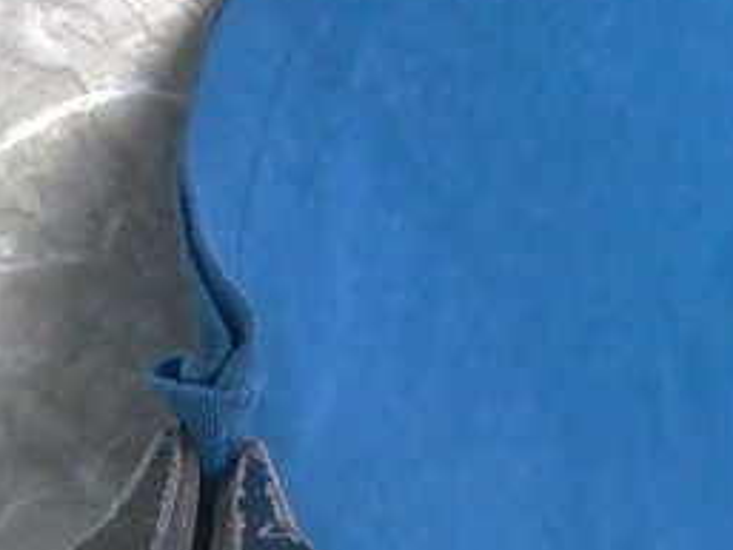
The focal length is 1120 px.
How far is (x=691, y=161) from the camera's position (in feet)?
1.10

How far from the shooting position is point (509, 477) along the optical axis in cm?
29.7

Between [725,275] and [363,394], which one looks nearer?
[363,394]

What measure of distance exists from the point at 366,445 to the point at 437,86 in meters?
0.09

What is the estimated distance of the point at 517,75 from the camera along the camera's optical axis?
28.6cm

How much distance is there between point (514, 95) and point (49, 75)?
0.389 ft

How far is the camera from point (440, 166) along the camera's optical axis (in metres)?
0.27

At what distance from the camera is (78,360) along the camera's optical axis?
0.23 meters

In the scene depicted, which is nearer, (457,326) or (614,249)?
(457,326)

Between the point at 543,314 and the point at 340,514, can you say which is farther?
the point at 543,314

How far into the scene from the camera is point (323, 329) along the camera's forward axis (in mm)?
249

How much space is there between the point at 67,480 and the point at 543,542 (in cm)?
13.9

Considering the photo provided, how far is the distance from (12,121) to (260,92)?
0.169 ft

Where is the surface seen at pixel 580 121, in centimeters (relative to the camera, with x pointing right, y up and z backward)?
(5.6, 4.0, -30.2)

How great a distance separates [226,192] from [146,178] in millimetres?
23

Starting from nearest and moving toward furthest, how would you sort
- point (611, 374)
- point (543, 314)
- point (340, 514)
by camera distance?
1. point (340, 514)
2. point (543, 314)
3. point (611, 374)

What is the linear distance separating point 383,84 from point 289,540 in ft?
0.56

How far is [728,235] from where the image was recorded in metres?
0.35

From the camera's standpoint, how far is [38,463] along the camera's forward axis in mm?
227

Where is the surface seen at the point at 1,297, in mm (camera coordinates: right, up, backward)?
(-73, -5, -219)

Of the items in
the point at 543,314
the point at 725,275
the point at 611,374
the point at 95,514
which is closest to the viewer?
the point at 95,514

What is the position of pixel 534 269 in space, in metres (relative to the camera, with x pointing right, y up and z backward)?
(0.043, 0.001, -0.293)

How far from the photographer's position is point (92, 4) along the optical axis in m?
0.23
